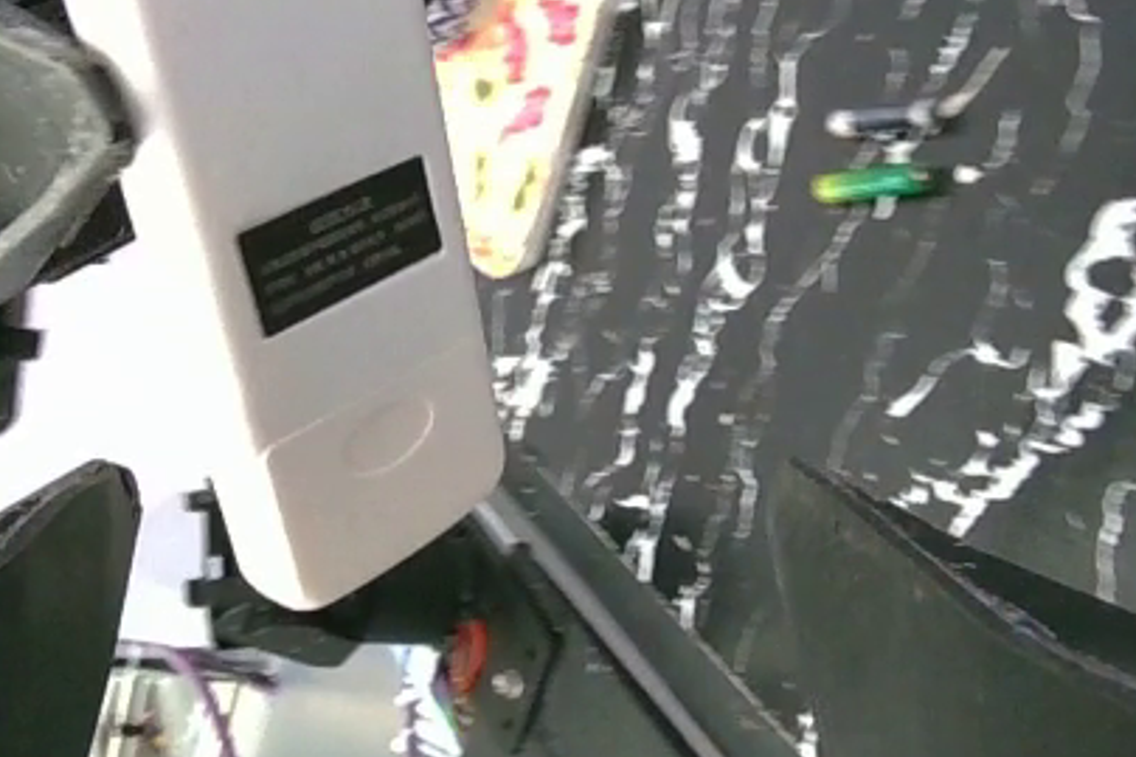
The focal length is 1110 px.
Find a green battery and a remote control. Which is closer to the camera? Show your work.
Green battery: pixel (881, 178), depth ~ 36.4 cm
Remote control: pixel (279, 136), depth ~ 15.7 cm
Depths: 15.7 < 36.4
Answer: remote control
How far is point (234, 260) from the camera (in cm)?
15.7
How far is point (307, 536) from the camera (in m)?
0.177
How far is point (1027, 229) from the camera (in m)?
0.322
